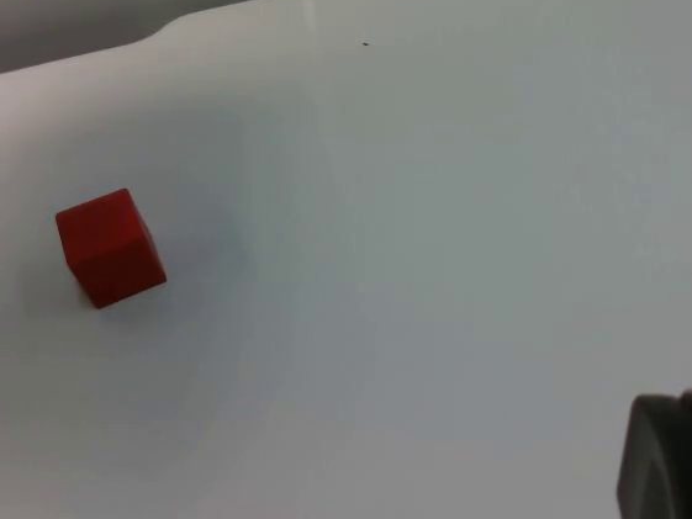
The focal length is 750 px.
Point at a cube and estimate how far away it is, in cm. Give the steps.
Position in the image: (111, 248)
Opposite edges: (89, 201), (127, 296)
Apparent span = √((127 − 89)² + (296 − 201)²) = 102 px
Physical span ≈ 6.8 cm
Depth = focal length × physical span ÷ apparent span = 750 × 6.8 ÷ 102 = 50.0 cm
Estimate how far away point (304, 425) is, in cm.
44.0
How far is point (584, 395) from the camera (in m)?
0.438
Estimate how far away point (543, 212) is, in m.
0.533
